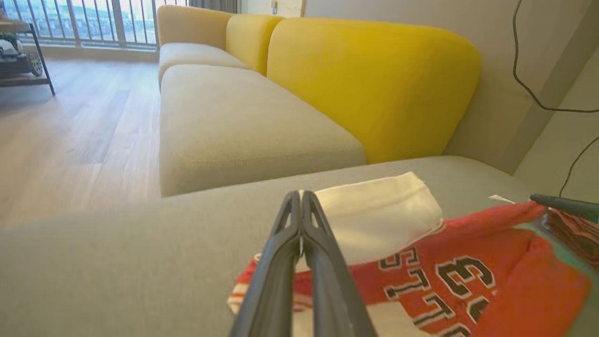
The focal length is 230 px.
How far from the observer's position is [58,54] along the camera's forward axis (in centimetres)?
246.6

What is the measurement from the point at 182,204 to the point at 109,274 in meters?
0.121

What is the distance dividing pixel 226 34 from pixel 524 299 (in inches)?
107.85

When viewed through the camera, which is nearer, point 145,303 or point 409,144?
point 145,303

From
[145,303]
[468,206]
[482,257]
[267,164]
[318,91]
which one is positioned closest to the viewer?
[145,303]

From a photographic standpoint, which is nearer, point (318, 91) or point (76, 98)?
point (318, 91)

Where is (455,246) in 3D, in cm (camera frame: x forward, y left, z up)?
(29.2, -20.2, -8.9)

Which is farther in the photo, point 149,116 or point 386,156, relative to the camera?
point 149,116

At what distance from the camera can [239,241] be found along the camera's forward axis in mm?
265

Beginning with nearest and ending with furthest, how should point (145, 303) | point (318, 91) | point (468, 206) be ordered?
point (145, 303), point (468, 206), point (318, 91)

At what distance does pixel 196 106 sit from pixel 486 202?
2.492 feet

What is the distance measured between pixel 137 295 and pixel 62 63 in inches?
132.84

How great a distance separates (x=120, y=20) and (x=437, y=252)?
3.945 meters

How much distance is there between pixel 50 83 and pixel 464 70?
7.867 ft

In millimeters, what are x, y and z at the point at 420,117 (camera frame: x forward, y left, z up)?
(664, -352, 179)

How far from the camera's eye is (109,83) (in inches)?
74.92

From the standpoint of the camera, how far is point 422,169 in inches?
20.33

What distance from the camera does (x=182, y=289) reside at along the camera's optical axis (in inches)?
8.19

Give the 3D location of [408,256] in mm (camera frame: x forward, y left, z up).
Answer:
(269, -129, -92)

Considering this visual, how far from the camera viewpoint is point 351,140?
70.9 centimetres

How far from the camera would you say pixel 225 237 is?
0.269 m

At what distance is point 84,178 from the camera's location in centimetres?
86.3

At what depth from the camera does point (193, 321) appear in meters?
0.187
